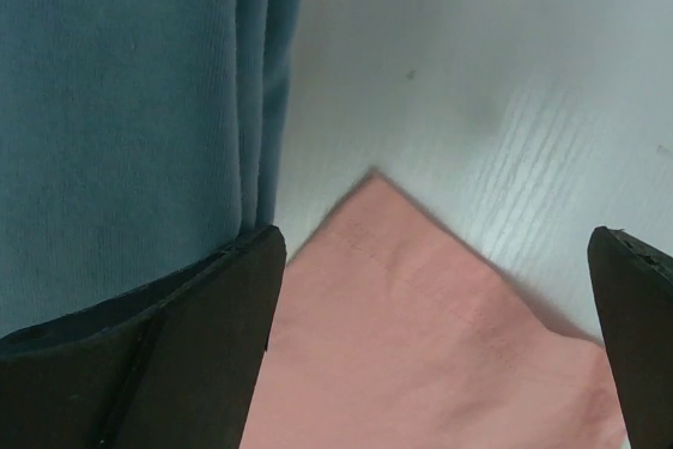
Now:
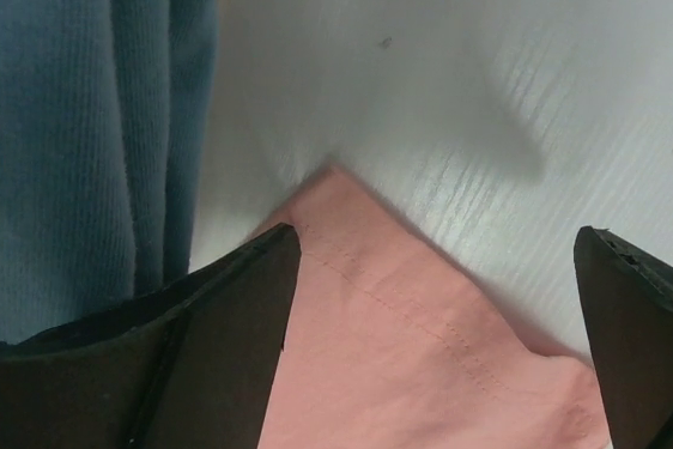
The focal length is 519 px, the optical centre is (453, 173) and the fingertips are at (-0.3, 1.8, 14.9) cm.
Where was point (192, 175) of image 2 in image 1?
[274, 176]
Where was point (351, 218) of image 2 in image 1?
[391, 217]
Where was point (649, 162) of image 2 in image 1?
[637, 161]
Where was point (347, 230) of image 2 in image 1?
[388, 227]
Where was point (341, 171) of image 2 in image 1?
[382, 178]
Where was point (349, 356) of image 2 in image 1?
[393, 340]
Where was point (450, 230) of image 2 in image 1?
[473, 225]
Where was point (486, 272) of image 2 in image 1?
[507, 262]
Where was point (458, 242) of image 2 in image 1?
[480, 236]
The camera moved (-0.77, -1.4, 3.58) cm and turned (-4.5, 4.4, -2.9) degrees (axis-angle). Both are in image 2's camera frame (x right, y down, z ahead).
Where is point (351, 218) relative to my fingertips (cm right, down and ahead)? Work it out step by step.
Match in image 1: (391, 217)
Lens distortion: small
With the camera's turn undone = (391, 217) rotated by (4.5, -4.4, 2.9) degrees = (349, 172)
Disparity in y = 172 - 218 = -46 px
Pixels from centre = 172 - 173 = -1 px
Depth = (focal length · move down - pixels from centre · move ahead) / disparity = (519 · (-1.4) - (-1) · 3.58) / (-46) = (-726.6 - (-3.58)) / (-46) = -723.02 / (-46) = 15.7 cm
Right of the camera = (x - centre x) · depth / focal length = (351 - 453) · 15.7 / 519 = -3.1 cm
Down from the camera = (y - centre y) · depth / focal length = (218 - 173) · 15.7 / 519 = 1.4 cm
Offset = (right, down, depth) - fingertips = (-3.1, 1.4, 15.7) - (-0.3, 1.8, 14.9) = (-2.8, -0.4, 0.8) cm
Between the fingers? maybe
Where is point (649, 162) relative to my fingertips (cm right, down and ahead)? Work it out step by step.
Match in image 1: (637, 161)
Lens distortion: small
With the camera's turn undone = (637, 161) rotated by (4.5, -4.4, 2.9) degrees = (595, 129)
Disparity in x = 595 - 649 = -54 px
Pixels from centre = 595 - 453 = 142 px
Depth = (focal length · move right - pixels from centre · move ahead) / disparity = (519 · (-0.77) - 142 · 3.58) / (-54) = (-399.63 - 508.36) / (-54) = -907.99 / (-54) = 16.8 cm
Right of the camera = (x - centre x) · depth / focal length = (649 - 453) · 16.8 / 519 = 6.3 cm
Down from the camera = (y - centre y) · depth / focal length = (162 - 173) · 16.8 / 519 = -0.4 cm
Offset = (right, down, depth) - fingertips = (6.3, -0.4, 16.8) - (-0.3, 1.8, 14.9) = (6.6, -2.2, 1.9) cm
Between the fingers? no
